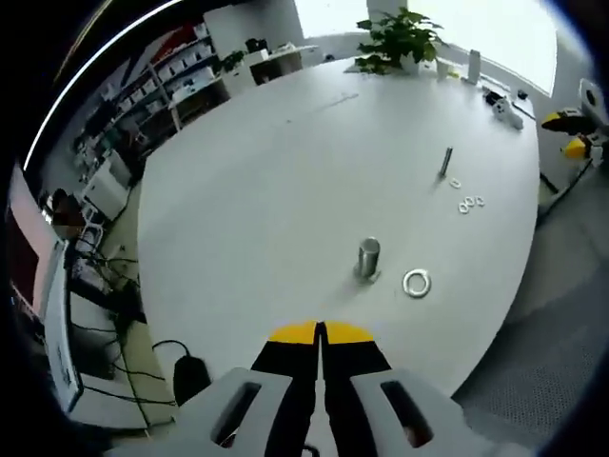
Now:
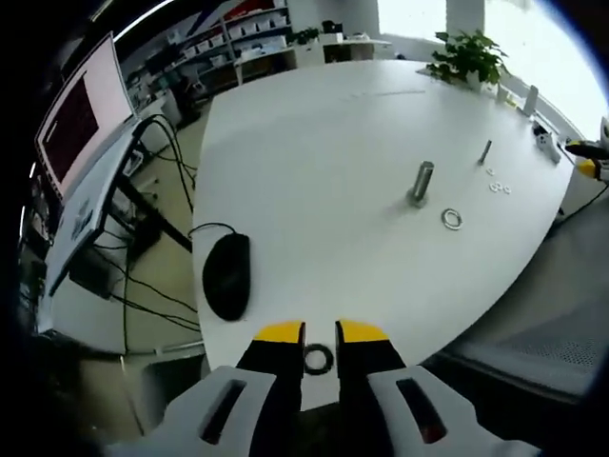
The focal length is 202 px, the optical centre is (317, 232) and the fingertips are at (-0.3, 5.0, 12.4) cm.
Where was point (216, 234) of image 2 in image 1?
[174, 354]
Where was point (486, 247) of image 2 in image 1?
[464, 301]
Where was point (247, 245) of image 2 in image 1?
[202, 366]
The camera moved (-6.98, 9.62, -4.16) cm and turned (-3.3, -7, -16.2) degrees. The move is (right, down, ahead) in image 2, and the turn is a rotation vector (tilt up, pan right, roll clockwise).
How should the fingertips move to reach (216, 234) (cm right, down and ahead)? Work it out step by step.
Same point in image 1: (174, 354)
Lens distortion: too large to triangulate
Depth by eye ≈ 27.2 cm
Right of the camera ≈ -15.0 cm
Down from the camera ≈ 0.3 cm
From the fingertips = (right, down, depth) - fingertips = (-15.0, 0.3, 27.2) - (-0.3, 5.0, 12.4) = (-14.7, -4.7, 14.8) cm
Would the fingertips close on that exact spot? no
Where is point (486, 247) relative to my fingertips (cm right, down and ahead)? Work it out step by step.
Same point in image 1: (464, 301)
Lens distortion: too large to triangulate
Depth by eye ≈ 20.8 cm
Right of the camera ≈ 23.7 cm
Down from the camera ≈ 2.0 cm
From the fingertips = (right, down, depth) - fingertips = (23.7, 2.0, 20.8) - (-0.3, 5.0, 12.4) = (24.0, -3.0, 8.4) cm
Would the fingertips close on that exact spot? no
